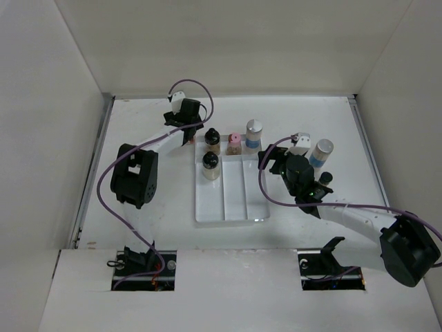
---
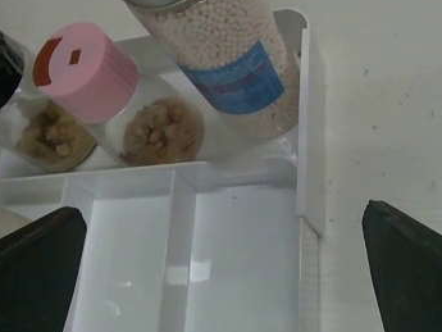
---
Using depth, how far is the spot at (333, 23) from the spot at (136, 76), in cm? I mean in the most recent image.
14.8
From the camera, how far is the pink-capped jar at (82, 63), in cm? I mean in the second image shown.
26.2
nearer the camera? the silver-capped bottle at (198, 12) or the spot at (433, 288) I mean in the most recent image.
spot at (433, 288)
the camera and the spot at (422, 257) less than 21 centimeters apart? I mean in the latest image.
Yes.
